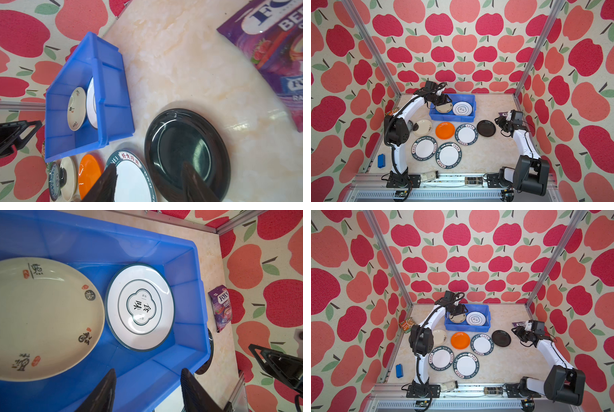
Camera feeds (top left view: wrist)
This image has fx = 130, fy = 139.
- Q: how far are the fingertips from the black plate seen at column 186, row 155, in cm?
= 15.0
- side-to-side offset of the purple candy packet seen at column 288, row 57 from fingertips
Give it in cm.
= right: 15.1
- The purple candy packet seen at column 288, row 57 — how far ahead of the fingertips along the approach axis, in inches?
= 2.9
